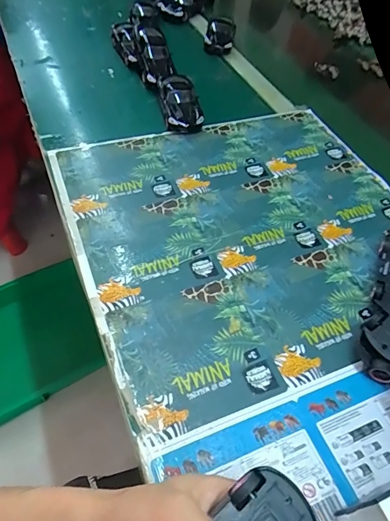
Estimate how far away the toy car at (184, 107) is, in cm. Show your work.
Edge pixels: (172, 74), (188, 132)
Real size ≈ 9.8 cm
Size in pixels = √((188 - 172)² + (132 - 74)²) = 60 px
Focal length ≈ 390 px
Depth = focal length × real size / size in pixels = 390 × 9.8 / 60 = 63.7 cm
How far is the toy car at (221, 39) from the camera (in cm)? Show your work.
Edge pixels: (220, 17), (220, 56)
Real size ≈ 8.2 cm
Size in pixels = 56 - 17 = 39 px
Depth = focal length × real size / size in pixels = 390 × 8.2 / 39 = 82.0 cm
